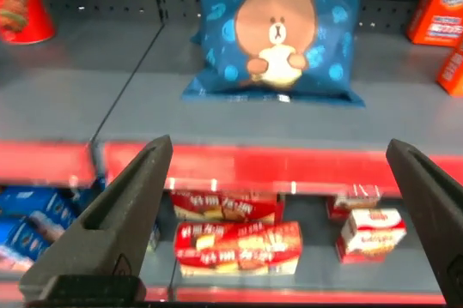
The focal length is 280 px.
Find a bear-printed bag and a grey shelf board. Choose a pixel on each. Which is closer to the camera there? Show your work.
Bear-printed bag: pixel (277, 43), depth ~ 29.3 cm
Grey shelf board: pixel (63, 75), depth ~ 35.2 cm
Compare the depths: 29.3 < 35.2
Closer to the camera: bear-printed bag
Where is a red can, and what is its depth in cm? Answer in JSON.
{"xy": [19, 16], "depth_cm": 37.7}
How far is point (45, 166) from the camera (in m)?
0.280
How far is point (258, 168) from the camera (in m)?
0.281
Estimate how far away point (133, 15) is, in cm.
47.0
